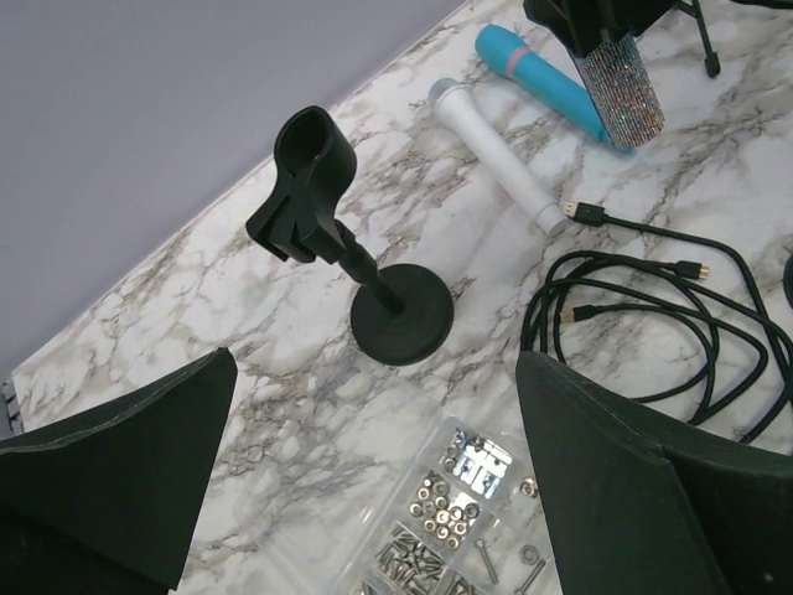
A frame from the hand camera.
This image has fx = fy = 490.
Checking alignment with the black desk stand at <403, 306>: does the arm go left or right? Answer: Right
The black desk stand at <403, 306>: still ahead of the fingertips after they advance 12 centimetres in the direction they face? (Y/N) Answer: Y
